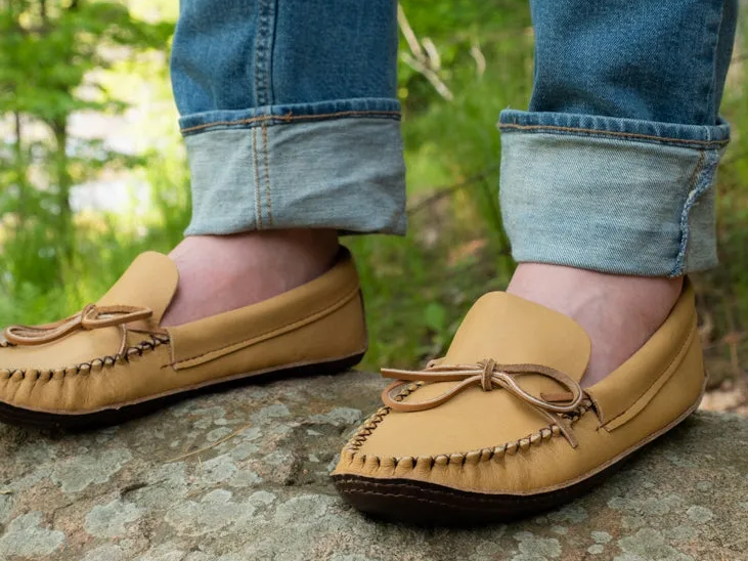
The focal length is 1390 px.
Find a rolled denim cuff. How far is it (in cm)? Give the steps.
Position in the image: (611, 191)
Endpoints: (500, 176), (712, 207)
Apparent size = sqrt((712 - 500)^2 + (207 - 176)^2) = 214 px
True size: about 13.3 cm
Distance = focal length * true size / apparent size = 1390 * 13.3 / 214 = 86.4 cm
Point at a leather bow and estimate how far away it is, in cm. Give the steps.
Position in the image: (489, 383)
Endpoints: (384, 376), (584, 397)
Apparent size = sqrt((584 - 384)^2 + (397 - 376)^2) = 201 px
True size: about 12.1 cm
Distance = focal length * true size / apparent size = 1390 * 12.1 / 201 = 83.7 cm
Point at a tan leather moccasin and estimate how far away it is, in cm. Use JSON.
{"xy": [150, 352], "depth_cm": 97.7}
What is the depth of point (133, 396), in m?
0.975
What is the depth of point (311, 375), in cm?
107.7
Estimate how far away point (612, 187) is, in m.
0.857
